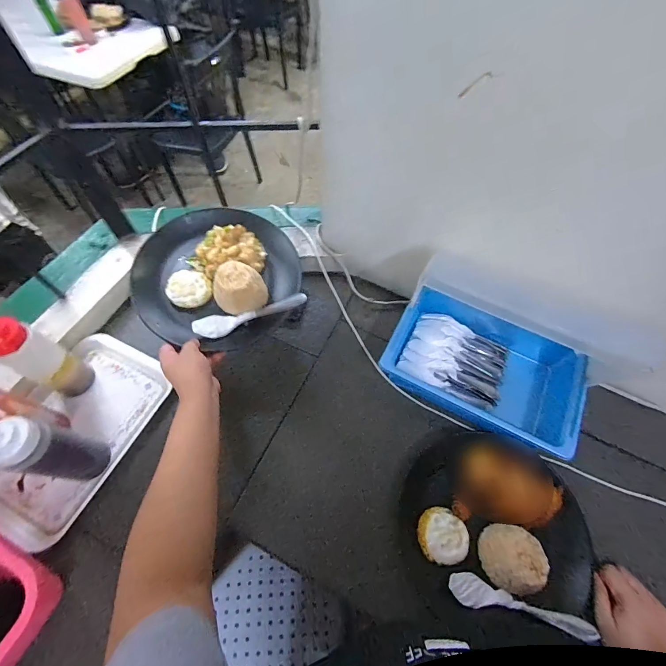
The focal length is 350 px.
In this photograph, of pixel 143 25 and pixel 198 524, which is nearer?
pixel 198 524

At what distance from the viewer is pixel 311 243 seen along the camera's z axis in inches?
28.38

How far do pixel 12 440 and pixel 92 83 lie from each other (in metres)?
2.321

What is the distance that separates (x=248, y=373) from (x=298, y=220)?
378 millimetres

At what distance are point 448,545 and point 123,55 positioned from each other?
267.3 cm

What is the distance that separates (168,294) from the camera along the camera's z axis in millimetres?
568

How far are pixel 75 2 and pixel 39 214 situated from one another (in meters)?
1.103

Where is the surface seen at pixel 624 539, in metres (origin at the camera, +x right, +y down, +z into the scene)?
(0.434, 0.307, 0.514)

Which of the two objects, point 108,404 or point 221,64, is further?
point 221,64

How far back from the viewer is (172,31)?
1829mm

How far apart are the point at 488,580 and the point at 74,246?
0.953 metres

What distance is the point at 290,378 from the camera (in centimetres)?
63.0

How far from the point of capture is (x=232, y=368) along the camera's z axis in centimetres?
60.1

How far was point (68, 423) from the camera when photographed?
1.886 feet

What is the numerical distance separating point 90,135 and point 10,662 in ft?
8.315

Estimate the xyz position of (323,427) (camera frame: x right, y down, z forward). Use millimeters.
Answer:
(-17, 166, 604)

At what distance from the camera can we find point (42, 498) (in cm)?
53.4

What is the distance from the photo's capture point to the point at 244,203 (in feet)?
7.807

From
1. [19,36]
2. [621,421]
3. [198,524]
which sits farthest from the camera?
[19,36]

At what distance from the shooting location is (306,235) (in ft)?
2.386

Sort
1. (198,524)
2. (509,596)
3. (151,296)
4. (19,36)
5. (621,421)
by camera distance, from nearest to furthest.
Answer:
(198,524)
(509,596)
(151,296)
(621,421)
(19,36)

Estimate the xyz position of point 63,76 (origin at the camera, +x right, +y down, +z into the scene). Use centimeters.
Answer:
(-143.9, -136.8, 183.9)

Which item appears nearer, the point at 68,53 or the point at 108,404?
the point at 108,404
